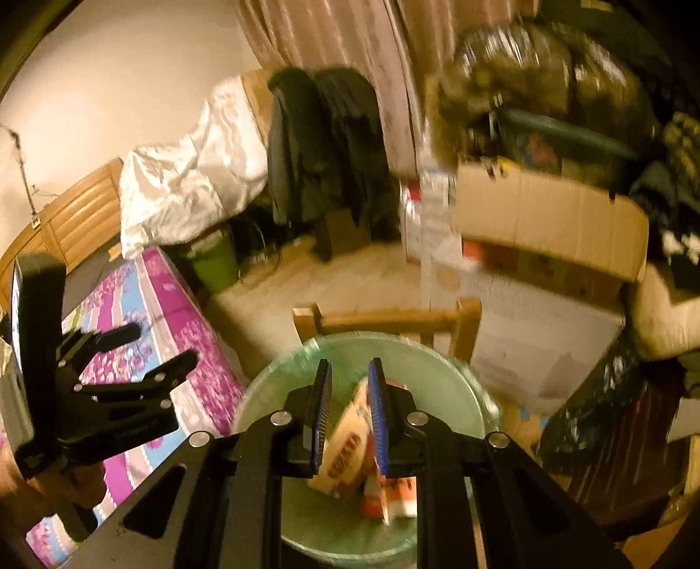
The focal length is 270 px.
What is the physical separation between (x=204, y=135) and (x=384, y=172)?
117.6 centimetres

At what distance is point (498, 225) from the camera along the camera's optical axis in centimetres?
39.4

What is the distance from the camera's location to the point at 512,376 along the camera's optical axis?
0.622 m

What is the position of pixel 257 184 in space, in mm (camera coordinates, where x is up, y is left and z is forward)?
(586, 476, 1237)

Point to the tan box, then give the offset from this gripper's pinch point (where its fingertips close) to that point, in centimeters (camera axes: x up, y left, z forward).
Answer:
(350, 442), offset (-13.1, 0.1, 15.5)

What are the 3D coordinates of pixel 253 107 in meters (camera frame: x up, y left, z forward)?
(1.077, 0.540, 1.164)

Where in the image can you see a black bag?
(612, 416)

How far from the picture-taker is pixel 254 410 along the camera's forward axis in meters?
0.268

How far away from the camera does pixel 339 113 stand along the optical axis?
868 millimetres

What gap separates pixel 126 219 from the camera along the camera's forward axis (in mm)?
1032

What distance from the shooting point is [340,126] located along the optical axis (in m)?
0.908

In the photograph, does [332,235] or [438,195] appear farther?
[332,235]

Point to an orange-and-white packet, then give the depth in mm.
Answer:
(393, 494), 226 mm

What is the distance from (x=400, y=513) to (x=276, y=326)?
1029 millimetres

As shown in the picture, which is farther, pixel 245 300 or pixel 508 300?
pixel 245 300

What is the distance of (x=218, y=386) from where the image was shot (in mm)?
322

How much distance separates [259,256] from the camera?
60.22 inches

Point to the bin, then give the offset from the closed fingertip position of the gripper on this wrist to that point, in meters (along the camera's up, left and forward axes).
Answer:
(437,372), offset (-0.043, -0.095, 0.147)

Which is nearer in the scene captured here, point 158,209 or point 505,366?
point 505,366

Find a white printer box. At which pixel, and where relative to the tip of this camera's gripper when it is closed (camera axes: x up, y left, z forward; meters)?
[525, 341], offset (-0.065, -0.414, 0.407)

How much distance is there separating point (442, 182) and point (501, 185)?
1.332 feet

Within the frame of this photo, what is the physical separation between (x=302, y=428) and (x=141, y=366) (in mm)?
452
